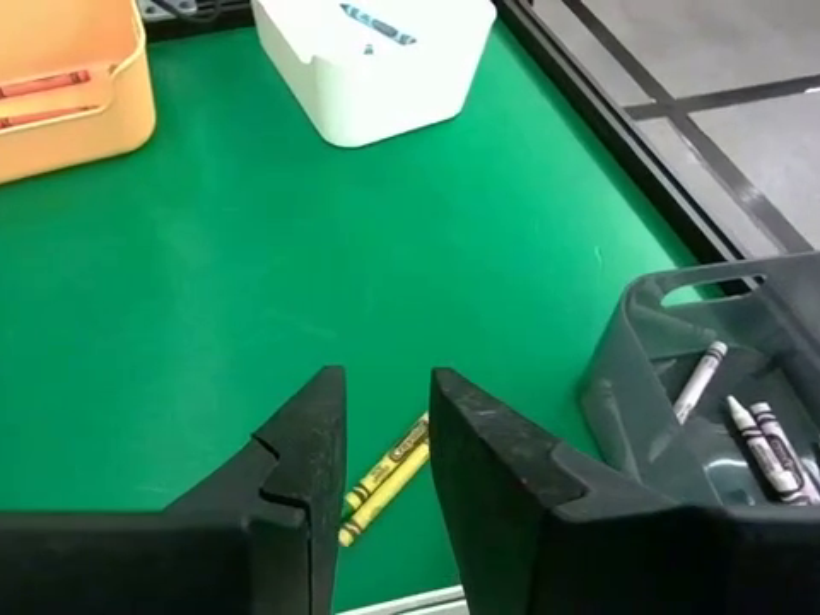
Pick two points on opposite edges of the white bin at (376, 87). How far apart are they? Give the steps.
Real size ≈ 15.4 cm
Edge pixels: (279, 73), (474, 73)
Size in the image = 474 - 279 = 195 px
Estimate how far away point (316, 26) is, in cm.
51.3
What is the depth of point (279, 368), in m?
0.323
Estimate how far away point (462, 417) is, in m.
0.084
